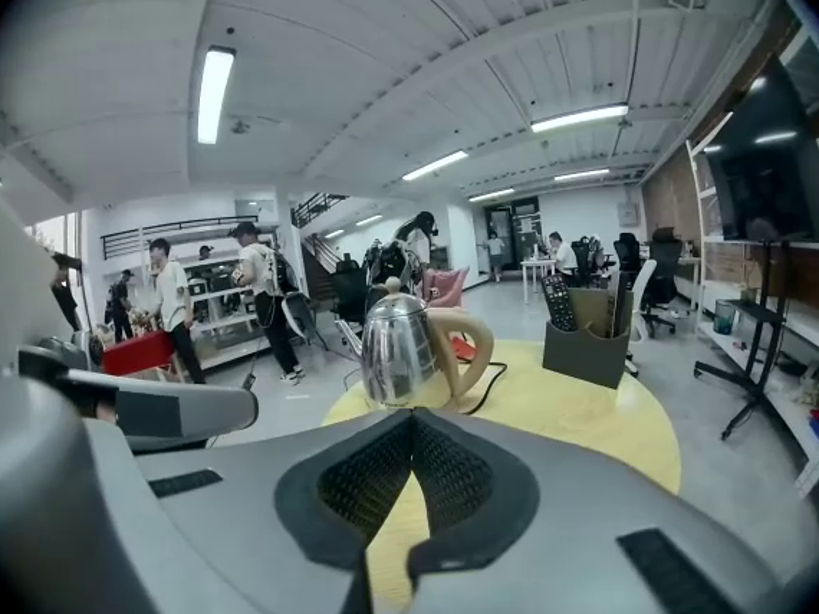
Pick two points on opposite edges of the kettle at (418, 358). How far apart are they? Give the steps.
Physical size: about 18.7 cm
Edge pixels: (364, 331), (472, 385)
Size in pixels = sqrt((472 - 364)^2 + (385 - 331)^2) = 121 px
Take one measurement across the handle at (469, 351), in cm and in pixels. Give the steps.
Physical size: about 7.8 cm
Edge pixels: (441, 357), (493, 346)
Size in pixels = sqrt((493 - 441)^2 + (357 - 346)^2) = 53 px
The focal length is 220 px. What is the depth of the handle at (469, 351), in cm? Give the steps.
Distance from the camera = focal length * physical size / size in pixels = 220 * 7.8 / 53 = 32.4 cm
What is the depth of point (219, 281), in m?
2.46
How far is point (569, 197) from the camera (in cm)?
446.4
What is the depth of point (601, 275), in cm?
370.2
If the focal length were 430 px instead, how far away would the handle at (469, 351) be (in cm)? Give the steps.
Distance from the camera = focal length * physical size / size in pixels = 430 * 7.8 / 53 = 63.3 cm
